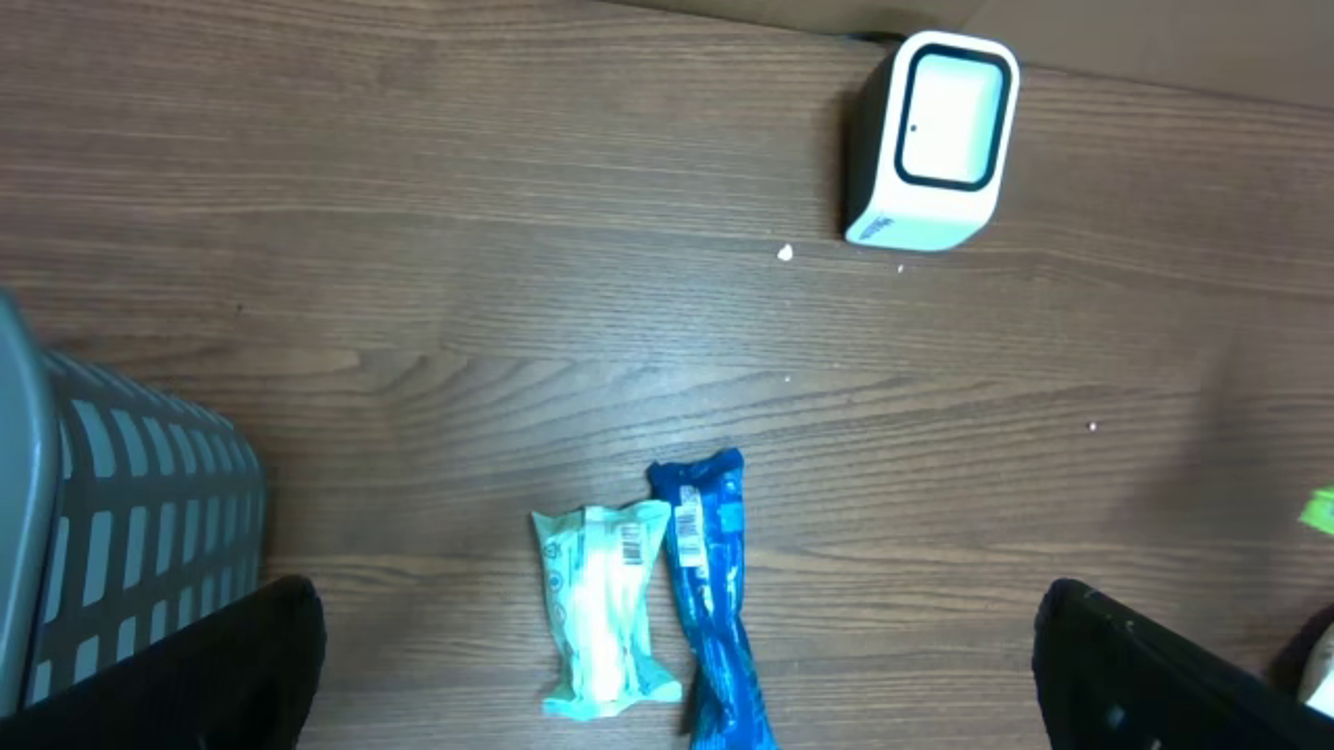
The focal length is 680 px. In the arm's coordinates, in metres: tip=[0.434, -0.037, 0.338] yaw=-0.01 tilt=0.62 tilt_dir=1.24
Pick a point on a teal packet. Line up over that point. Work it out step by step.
Teal packet: pixel (599, 542)
Going straight down, the gripper lands at: (545, 495)
Gap right in the picture ≈ 0.030 m
Gap up in the picture ≈ -0.026 m
Picture right, in the arm's axes = (cos(yaw), sin(yaw)) = (cos(-0.01), sin(-0.01)) = (1.000, -0.010)
Picture up, in the arm's axes = (-sin(yaw), cos(yaw)) = (0.010, 1.000)
Move = gap right × picture right + gap up × picture up = 0.030 × (1.000, -0.010) + (-0.026) × (0.010, 1.000) = (0.030, -0.026) m
Target = tip + move = (0.434, -0.037) + (0.030, -0.026) = (0.464, -0.063) m
Distance to move = √(0.030² + (-0.026)²) = 0.040 m
Already lined up (within 0.02 m)? 0.040 ≥ 0.02, so no
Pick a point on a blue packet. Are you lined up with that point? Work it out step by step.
Blue packet: pixel (697, 486)
Going straight down, the gripper lands at: (545, 495)
Gap right in the picture ≈ 0.093 m
Gap up in the picture ≈ 0.007 m
Picture right, in the arm's axes = (cos(yaw), sin(yaw)) = (cos(-0.01), sin(-0.01)) = (1.000, -0.010)
Picture up, in the arm's axes = (-sin(yaw), cos(yaw)) = (0.010, 1.000)
Move = gap right × picture right + gap up × picture up = 0.093 × (1.000, -0.010) + 0.007 × (0.010, 1.000) = (0.093, 0.006) m
Target = tip + move = (0.434, -0.037) + (0.093, 0.006) = (0.527, -0.031) m
Distance to move = √(0.093² + 0.006²) = 0.093 m
Lined up (within 0.02 m)? 0.093 ≥ 0.02, so no
